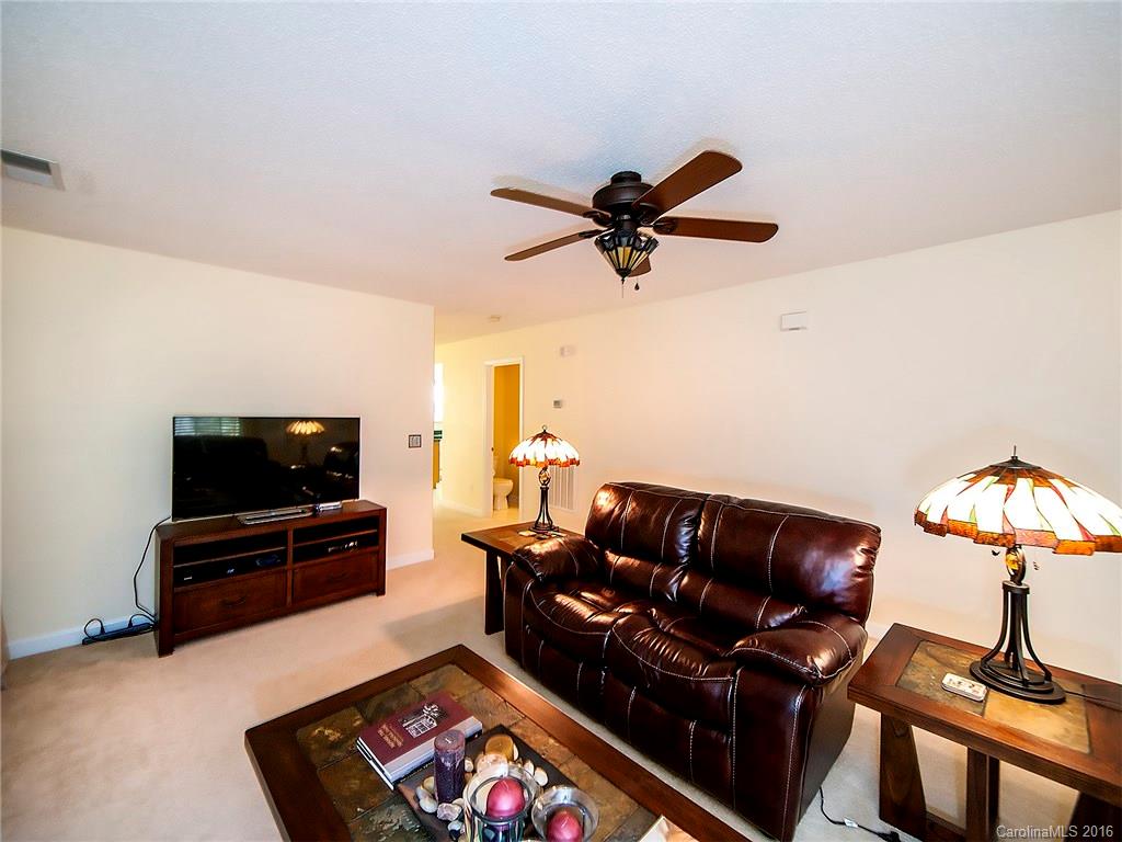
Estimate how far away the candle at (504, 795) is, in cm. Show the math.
Opposite edges: (506, 776), (506, 818)
Actual size: about 8.8 cm
Size in the image = 818 - 776 = 42 px
Focal length: about 450 px
Depth = focal length * actual size / size in the image = 450 * 8.8 / 42 = 94.3 cm
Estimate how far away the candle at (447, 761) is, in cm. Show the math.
Opposite edges: (450, 728), (448, 803)
Actual size: about 18.0 cm
Size in the image = sqrt((450 - 448)^2 + (803 - 728)^2) = 75 px
Depth = focal length * actual size / size in the image = 450 * 18.0 / 75 = 108.0 cm
